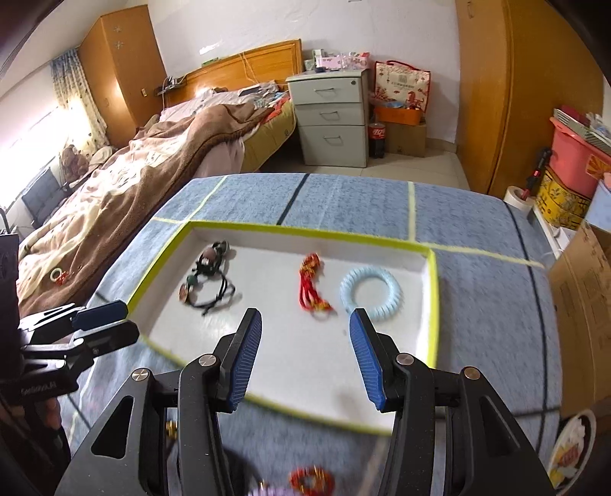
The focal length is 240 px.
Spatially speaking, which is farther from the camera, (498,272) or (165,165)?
(165,165)

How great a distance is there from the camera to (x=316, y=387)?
0.509 feet

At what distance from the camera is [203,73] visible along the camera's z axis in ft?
4.563

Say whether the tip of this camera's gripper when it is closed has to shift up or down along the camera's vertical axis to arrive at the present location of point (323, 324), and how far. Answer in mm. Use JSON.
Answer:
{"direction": "down", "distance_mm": 20}

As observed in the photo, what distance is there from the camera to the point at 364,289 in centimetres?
20.3

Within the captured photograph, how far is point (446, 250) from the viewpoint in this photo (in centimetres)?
21.5

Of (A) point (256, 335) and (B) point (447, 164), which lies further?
(B) point (447, 164)

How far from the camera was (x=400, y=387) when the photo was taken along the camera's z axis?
0.218 ft

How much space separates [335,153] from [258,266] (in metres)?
1.223

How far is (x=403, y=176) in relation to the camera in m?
1.194

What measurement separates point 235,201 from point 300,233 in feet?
0.525

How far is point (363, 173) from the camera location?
125.8 centimetres

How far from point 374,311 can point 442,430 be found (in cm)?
11.6

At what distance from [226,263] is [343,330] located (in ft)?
0.485

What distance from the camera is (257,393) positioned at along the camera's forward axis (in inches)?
6.19

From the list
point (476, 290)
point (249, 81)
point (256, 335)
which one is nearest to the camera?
point (256, 335)

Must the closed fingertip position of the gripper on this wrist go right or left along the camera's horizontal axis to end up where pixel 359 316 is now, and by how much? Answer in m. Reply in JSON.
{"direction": "right", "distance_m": 0.026}

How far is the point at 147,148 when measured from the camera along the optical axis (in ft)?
3.518

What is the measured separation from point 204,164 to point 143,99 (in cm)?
178.6

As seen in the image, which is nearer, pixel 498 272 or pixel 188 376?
pixel 188 376

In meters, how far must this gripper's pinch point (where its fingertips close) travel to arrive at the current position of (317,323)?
0.065

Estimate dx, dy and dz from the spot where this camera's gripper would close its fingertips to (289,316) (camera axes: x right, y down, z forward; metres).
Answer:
(-0.013, 0.015, 0.069)

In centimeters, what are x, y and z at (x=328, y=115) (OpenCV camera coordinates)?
(13.0, -76.1, 109.7)

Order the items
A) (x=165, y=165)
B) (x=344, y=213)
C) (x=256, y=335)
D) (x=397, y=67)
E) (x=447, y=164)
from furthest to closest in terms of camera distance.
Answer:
(x=447, y=164)
(x=397, y=67)
(x=165, y=165)
(x=344, y=213)
(x=256, y=335)

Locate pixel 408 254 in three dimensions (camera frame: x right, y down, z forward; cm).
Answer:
(9.4, -0.1, 19.6)

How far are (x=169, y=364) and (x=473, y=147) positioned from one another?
1394 millimetres

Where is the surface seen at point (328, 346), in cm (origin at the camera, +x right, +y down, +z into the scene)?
(1.9, 7.1, 17.6)
